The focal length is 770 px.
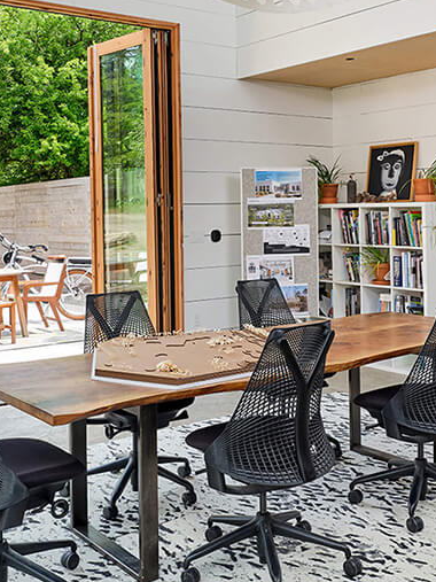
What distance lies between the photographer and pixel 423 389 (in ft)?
11.4

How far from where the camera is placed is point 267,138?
269 inches

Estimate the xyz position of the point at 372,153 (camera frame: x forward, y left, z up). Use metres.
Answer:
(6.93, -1.38, 1.24)

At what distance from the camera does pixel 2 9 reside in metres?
12.2

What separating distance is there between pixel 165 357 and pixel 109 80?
3958 mm

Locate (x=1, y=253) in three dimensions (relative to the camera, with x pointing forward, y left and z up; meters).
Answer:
(11.58, 3.30, 0.58)

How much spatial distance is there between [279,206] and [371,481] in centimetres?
320

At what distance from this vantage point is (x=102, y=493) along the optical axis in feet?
12.6

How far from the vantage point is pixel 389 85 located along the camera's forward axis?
6.73 metres

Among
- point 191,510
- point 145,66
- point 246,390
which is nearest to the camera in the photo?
point 246,390

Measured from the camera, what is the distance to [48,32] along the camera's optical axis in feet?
41.3

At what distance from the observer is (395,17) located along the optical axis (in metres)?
5.19

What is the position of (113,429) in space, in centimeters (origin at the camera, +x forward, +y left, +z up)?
(357, 48, -61)

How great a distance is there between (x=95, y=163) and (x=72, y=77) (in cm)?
648

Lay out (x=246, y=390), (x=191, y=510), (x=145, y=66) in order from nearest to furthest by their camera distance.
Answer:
(x=246, y=390), (x=191, y=510), (x=145, y=66)

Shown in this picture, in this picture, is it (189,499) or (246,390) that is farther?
(189,499)

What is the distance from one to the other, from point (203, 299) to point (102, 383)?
3.63 meters

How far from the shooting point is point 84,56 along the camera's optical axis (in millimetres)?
12679

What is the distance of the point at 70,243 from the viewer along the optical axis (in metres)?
11.2

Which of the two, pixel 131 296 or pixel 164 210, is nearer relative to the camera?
pixel 131 296

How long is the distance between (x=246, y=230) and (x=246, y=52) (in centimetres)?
154

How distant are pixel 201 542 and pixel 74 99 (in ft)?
34.4

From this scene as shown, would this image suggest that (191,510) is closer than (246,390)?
No
